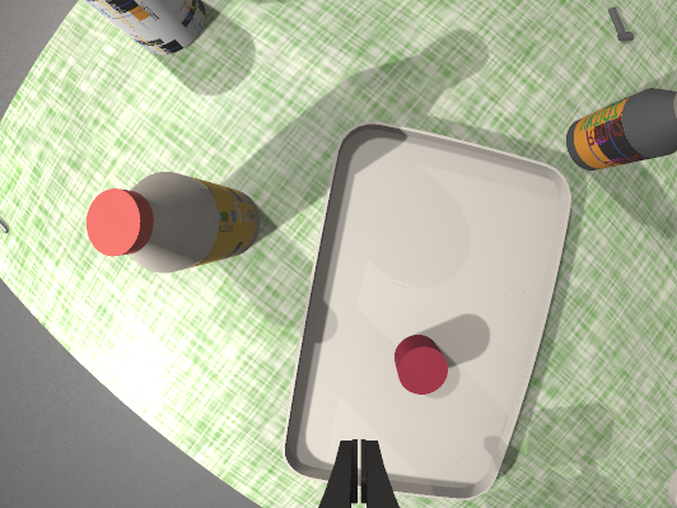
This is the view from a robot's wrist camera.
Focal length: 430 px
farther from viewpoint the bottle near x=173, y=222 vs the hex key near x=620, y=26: The hex key.
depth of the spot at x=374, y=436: 35 centimetres.
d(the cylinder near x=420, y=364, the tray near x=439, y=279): 7 centimetres.
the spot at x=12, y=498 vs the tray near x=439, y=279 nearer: The tray near x=439, y=279.
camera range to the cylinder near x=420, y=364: 30 centimetres.
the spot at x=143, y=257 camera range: 20 centimetres.
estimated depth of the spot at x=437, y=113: 33 centimetres.
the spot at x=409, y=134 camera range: 32 centimetres.
